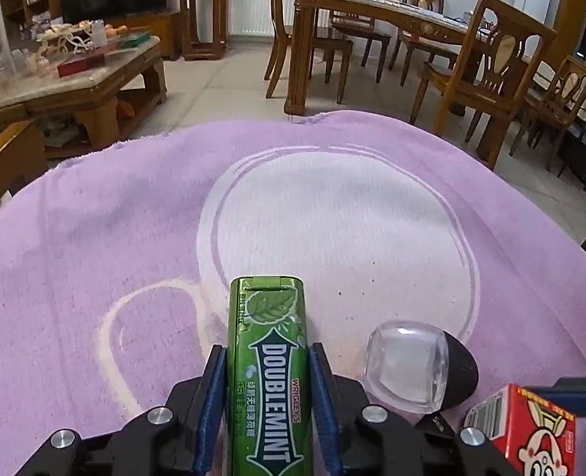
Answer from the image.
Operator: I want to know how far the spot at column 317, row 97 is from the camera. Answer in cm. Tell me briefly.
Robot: About 206.6 cm.
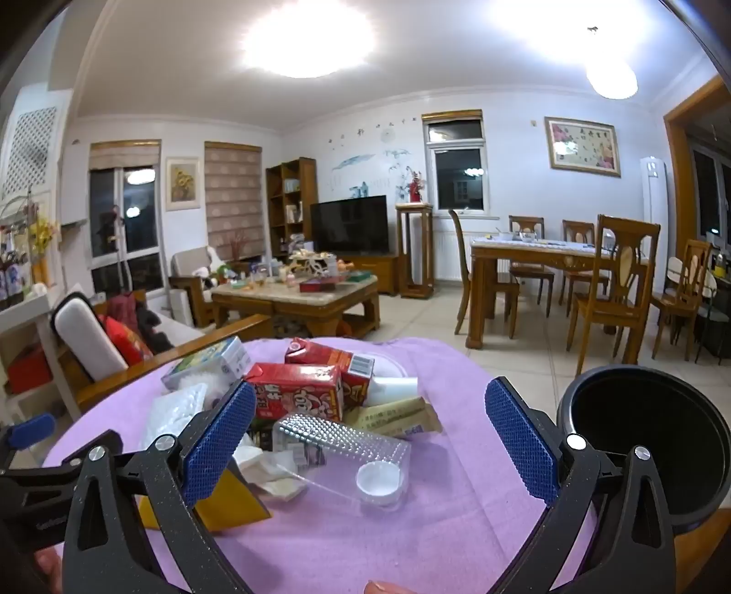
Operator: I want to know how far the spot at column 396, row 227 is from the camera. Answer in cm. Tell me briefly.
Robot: About 348.1 cm.
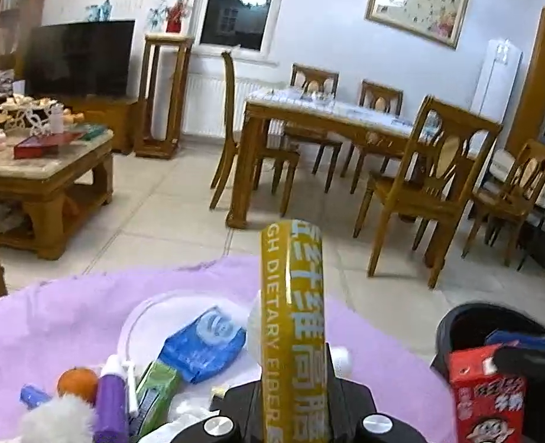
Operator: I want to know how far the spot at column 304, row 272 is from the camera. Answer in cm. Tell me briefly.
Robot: About 7.0 cm.
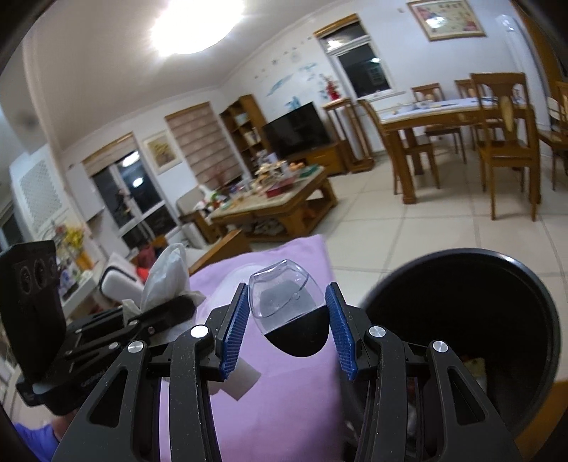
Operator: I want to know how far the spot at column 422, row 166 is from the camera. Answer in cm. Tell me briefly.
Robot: About 222.4 cm.
